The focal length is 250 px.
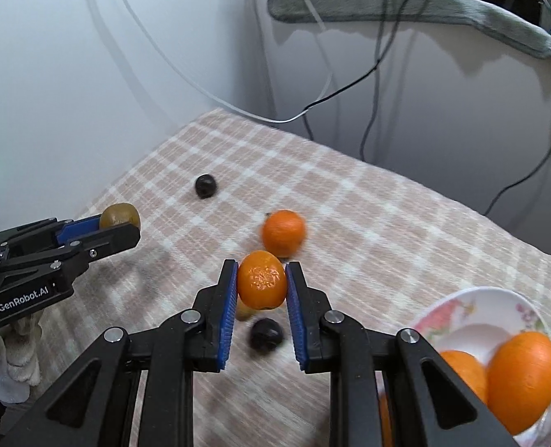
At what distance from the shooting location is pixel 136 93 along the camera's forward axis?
0.27m

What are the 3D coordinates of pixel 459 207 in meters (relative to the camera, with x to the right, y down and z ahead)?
(0.189, -0.012, 0.208)

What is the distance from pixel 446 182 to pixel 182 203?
15.93 inches

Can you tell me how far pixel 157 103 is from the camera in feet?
1.00

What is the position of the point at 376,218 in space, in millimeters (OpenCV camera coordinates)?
(92, -4, 217)

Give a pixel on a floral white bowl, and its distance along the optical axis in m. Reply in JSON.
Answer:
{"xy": [462, 310], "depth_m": 0.131}

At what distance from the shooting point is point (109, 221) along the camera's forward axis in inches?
6.12

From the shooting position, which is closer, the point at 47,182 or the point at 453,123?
the point at 47,182

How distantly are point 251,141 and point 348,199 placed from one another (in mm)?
147

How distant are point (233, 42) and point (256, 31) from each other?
0.06m

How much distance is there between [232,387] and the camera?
0.15 meters

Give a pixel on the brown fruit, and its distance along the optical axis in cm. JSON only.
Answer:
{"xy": [120, 214], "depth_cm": 15.9}

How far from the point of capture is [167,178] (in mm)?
287

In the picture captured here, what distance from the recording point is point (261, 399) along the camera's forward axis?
142 millimetres

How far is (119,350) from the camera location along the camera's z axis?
0.06m

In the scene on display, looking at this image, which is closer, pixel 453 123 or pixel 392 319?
pixel 392 319

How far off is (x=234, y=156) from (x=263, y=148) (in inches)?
1.43

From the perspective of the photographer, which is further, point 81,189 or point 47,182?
point 81,189

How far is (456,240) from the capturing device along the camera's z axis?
18.9 cm
